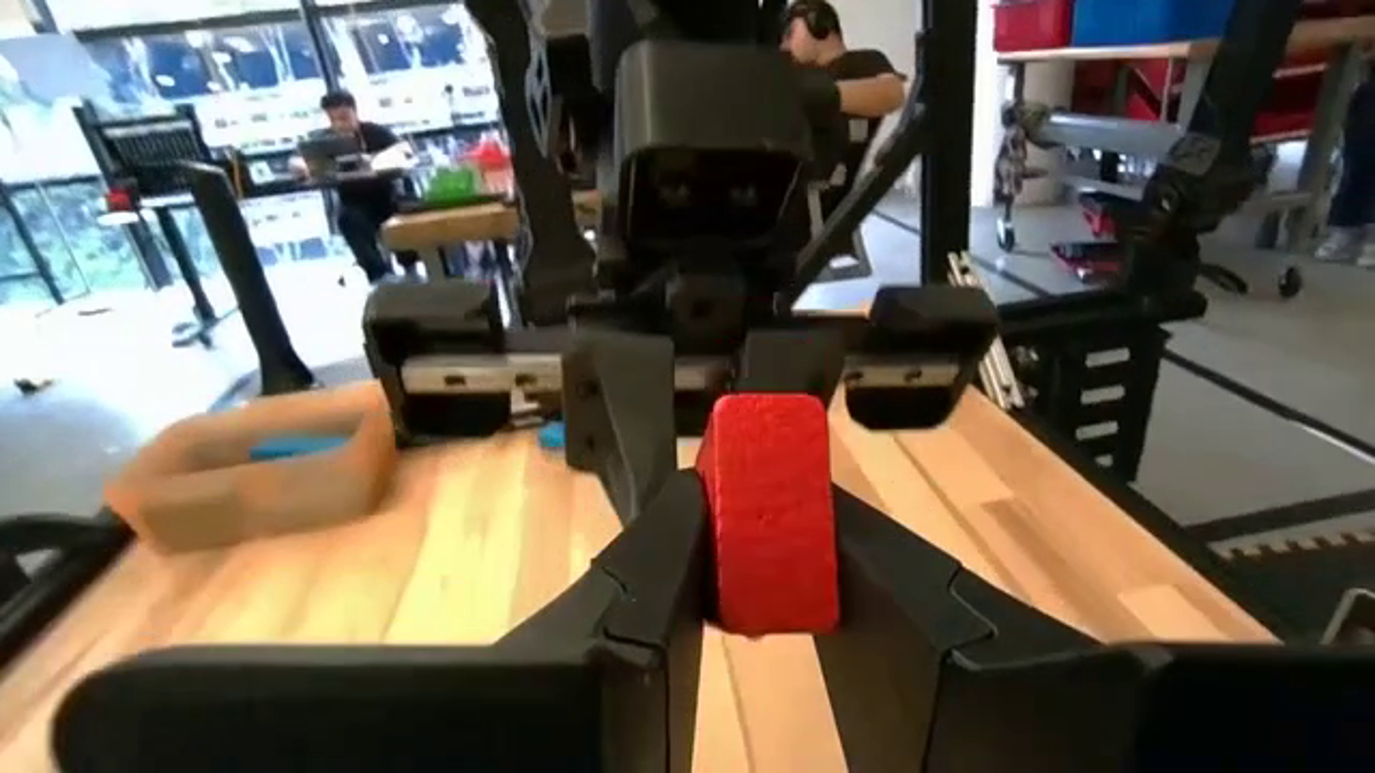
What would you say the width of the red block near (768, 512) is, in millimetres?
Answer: I'd estimate 15 millimetres.
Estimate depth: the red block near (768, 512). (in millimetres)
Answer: The red block near (768, 512) sits about 85 millimetres away.
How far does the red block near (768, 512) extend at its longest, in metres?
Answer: It comes to about 0.029 metres.
